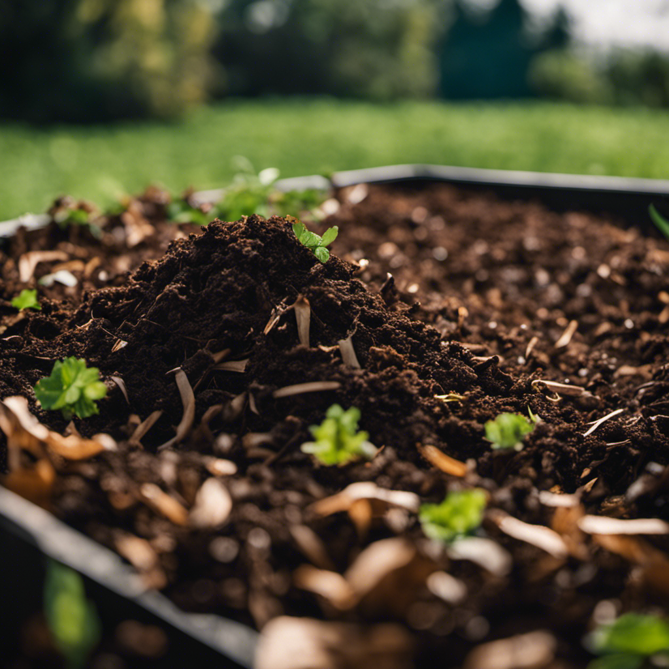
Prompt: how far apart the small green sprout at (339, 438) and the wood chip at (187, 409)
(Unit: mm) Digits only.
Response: 122

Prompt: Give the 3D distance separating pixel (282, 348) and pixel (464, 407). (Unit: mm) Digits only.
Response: 129

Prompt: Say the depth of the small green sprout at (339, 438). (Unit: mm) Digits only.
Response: 505

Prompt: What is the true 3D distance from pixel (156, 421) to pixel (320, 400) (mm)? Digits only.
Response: 112

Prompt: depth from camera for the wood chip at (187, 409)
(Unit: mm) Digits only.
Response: 575

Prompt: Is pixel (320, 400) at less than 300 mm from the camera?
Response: No.

